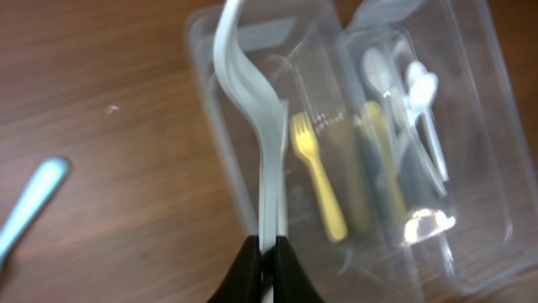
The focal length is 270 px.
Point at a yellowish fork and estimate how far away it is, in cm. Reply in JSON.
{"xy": [303, 135], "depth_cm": 32.9}
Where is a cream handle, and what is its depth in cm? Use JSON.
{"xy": [329, 207], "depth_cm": 33.2}
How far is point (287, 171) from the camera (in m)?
0.33
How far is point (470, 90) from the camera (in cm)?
39.5
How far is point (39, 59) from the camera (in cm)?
27.6
